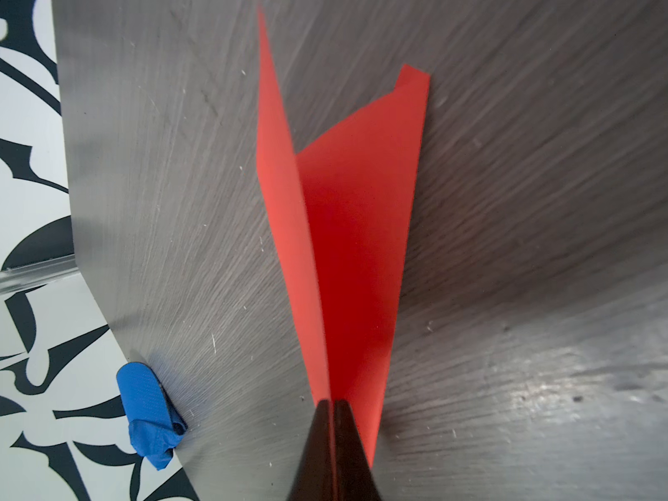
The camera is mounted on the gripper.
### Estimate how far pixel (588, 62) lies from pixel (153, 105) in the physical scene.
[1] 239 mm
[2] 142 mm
[1] 239 mm

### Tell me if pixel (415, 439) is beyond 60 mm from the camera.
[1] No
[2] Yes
[2] Yes

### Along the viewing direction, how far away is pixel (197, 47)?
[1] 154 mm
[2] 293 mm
[1] 154 mm

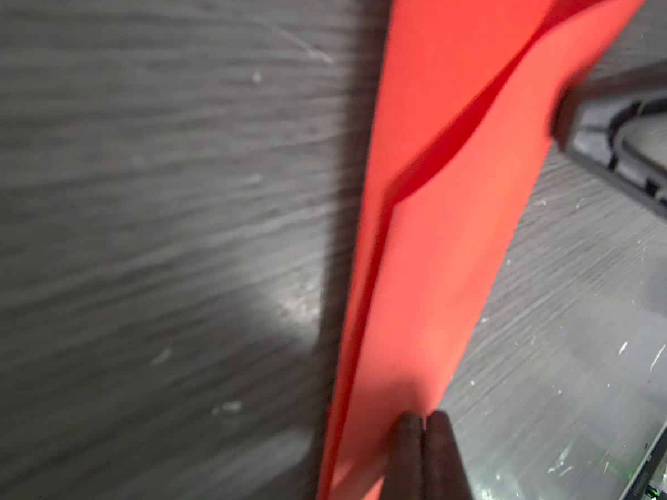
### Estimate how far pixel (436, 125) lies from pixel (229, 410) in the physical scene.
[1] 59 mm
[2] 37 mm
[1] 59 mm

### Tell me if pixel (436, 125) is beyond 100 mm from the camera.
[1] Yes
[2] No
[2] No

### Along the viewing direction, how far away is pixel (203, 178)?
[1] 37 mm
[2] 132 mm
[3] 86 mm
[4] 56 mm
[4] 56 mm

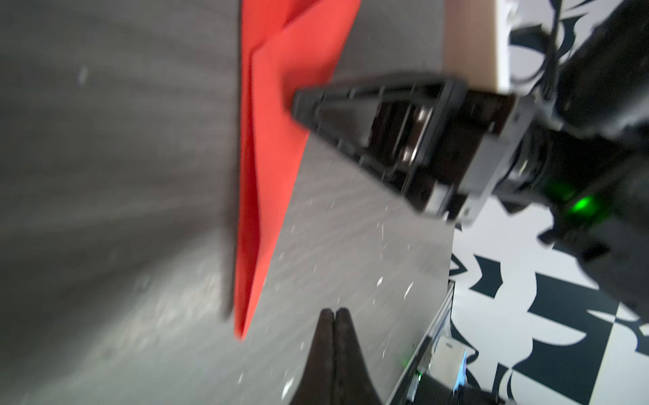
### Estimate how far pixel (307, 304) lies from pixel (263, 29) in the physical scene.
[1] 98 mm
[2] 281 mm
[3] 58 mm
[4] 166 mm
[4] 166 mm

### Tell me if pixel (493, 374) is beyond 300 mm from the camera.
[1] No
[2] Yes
[2] Yes

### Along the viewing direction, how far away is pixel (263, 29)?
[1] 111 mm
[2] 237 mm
[1] 111 mm

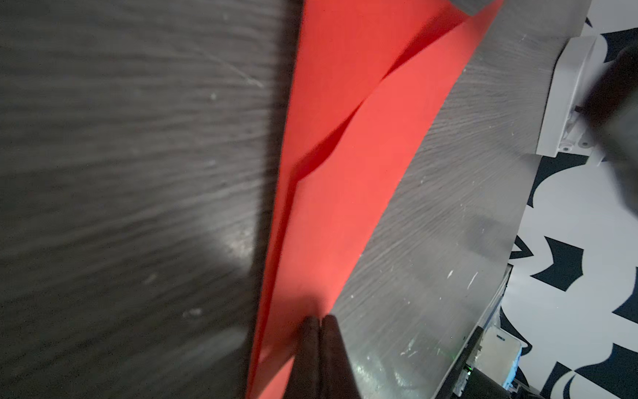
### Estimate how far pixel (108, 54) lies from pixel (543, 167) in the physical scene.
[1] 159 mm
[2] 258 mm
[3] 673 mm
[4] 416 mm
[3] 673 mm

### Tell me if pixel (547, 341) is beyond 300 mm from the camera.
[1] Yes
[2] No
[1] Yes

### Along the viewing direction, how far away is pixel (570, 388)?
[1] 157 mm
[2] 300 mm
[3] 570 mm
[3] 570 mm

